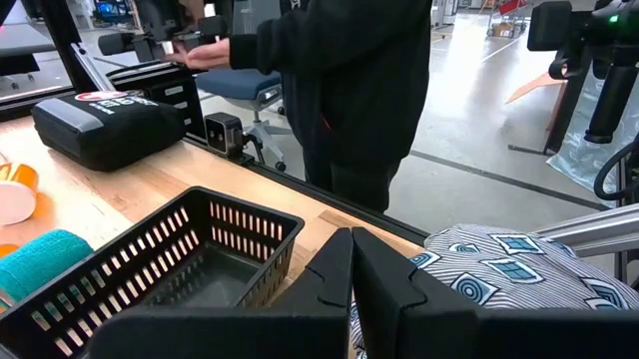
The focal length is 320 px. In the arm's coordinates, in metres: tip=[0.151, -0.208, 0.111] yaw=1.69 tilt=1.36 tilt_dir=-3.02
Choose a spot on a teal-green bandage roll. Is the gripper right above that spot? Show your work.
Teal-green bandage roll: at (47, 255)
Spot straight below the gripper: below the image
Error right in the image ~ -0.207 m
Error up in the image ~ 0.082 m
Image right, in the arm's axes = (cos(yaw), sin(yaw)) = (cos(1.69), sin(1.69)) = (-0.119, 0.993)
Image up, in the arm's axes = (-sin(yaw), cos(yaw)) = (-0.993, -0.119)
Move = error right * image right + error up * image up = -0.207 * (-0.119, 0.993) + 0.082 * (-0.993, -0.119) = (-0.057, -0.215) m
New position = tip + move = (0.151, -0.208) + (-0.057, -0.215) = (0.094, -0.423) m
Length of the move = sqrt((-0.057)**2 + (-0.215)**2) = 0.222 m
Lined up (within 0.02 m)? 0.222 >= 0.02, so no
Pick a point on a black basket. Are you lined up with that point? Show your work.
Black basket: at (203, 255)
Spot straight below the gripper: below the image
Error right in the image ~ -0.113 m
Error up in the image ~ 0.118 m
Image right, in the arm's axes = (cos(yaw), sin(yaw)) = (cos(1.69), sin(1.69)) = (-0.119, 0.993)
Image up, in the arm's axes = (-sin(yaw), cos(yaw)) = (-0.993, -0.119)
Move = error right * image right + error up * image up = -0.113 * (-0.119, 0.993) + 0.118 * (-0.993, -0.119) = (-0.104, -0.126) m
New position = tip + move = (0.151, -0.208) + (-0.104, -0.126) = (0.047, -0.334) m
Length of the move = sqrt((-0.104)**2 + (-0.126)**2) = 0.163 m
Lined up (within 0.02 m)? 0.163 >= 0.02, so no
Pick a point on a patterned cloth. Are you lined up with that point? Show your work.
Patterned cloth: at (513, 269)
Spot straight below the gripper: below the image
Error right in the image ~ 0.094 m
Error up in the image ~ 0.040 m
Image right, in the arm's axes = (cos(yaw), sin(yaw)) = (cos(1.69), sin(1.69)) = (-0.119, 0.993)
Image up, in the arm's axes = (-sin(yaw), cos(yaw)) = (-0.993, -0.119)
Move = error right * image right + error up * image up = 0.094 * (-0.119, 0.993) + 0.040 * (-0.993, -0.119) = (-0.051, 0.089) m
New position = tip + move = (0.151, -0.208) + (-0.051, 0.089) = (0.100, -0.119) m
Length of the move = sqrt((-0.051)**2 + 0.089**2) = 0.103 m
Lined up (within 0.02 m)? 0.103 >= 0.02, so no
